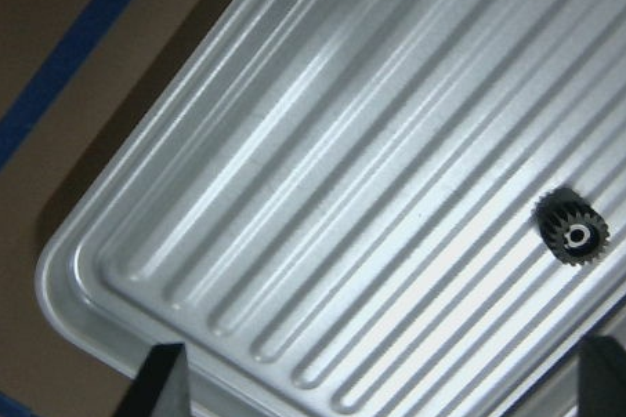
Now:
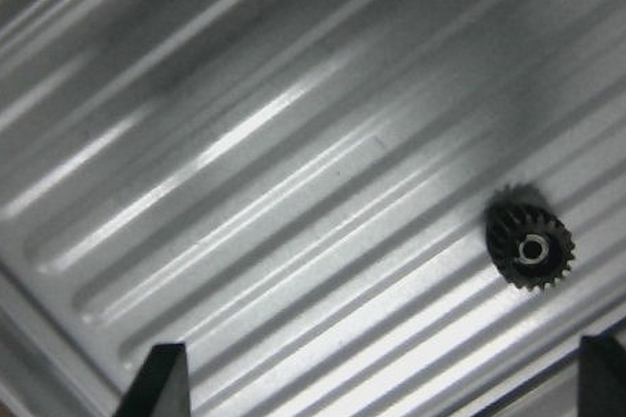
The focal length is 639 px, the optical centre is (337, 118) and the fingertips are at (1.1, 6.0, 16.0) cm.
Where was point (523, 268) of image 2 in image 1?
[572, 251]
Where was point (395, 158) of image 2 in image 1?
[460, 193]
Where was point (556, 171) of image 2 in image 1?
[582, 172]
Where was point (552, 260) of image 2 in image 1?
[593, 240]
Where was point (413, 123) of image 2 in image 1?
[467, 166]
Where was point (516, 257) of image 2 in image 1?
[565, 244]
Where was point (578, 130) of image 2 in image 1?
[590, 140]
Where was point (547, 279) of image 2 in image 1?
[593, 255]
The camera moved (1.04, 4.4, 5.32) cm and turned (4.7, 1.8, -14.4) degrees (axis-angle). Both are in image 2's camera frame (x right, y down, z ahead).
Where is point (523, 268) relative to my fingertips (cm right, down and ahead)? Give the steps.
In image 1: (572, 251)
Lens distortion: small
Corrected for the turn = (572, 251) rotated by (-4.7, -1.8, 14.4) degrees = (508, 358)
Disparity in y = 358 - 268 = 90 px
Pixels from centre = 358 - 118 = 240 px
Depth = (focal length × move down - pixels from centre × move ahead) / disparity = (639 × 4.4 - 240 × 5.32) / 90 = (2811.6 - 1276.8) / 90 = 1534.8 / 90 = 17.1 cm
Right of the camera = (x - centre x) × depth / focal length = (523 - 337) × 17.1 / 639 = 5.0 cm
Down from the camera = (y - centre y) × depth / focal length = (268 - 118) × 17.1 / 639 = 4.0 cm
From the fingertips = (right, down, depth) - fingertips = (5.0, 4.0, 17.1) - (1.1, 6.0, 16.0) = (3.9, -2.0, 1.1) cm
Is that point where the fingertips would close? no
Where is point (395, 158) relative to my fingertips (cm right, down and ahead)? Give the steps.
In image 1: (460, 193)
Lens distortion: small
Corrected for the turn = (460, 193) rotated by (-4.7, -1.8, 14.4) degrees = (412, 272)
Disparity in y = 272 - 158 = 114 px
Pixels from centre = 272 - 118 = 154 px
Depth = (focal length × move down - pixels from centre × move ahead) / disparity = (639 × 4.4 - 154 × 5.32) / 114 = (2811.6 - 819.28) / 114 = 1992.32 / 114 = 17.5 cm
Right of the camera = (x - centre x) × depth / focal length = (395 - 337) × 17.5 / 639 = 1.6 cm
Down from the camera = (y - centre y) × depth / focal length = (158 - 118) × 17.5 / 639 = 1.1 cm
From the fingertips = (right, down, depth) - fingertips = (1.6, 1.1, 17.5) - (1.1, 6.0, 16.0) = (0.5, -4.9, 1.5) cm
Is that point where the fingertips would close? no
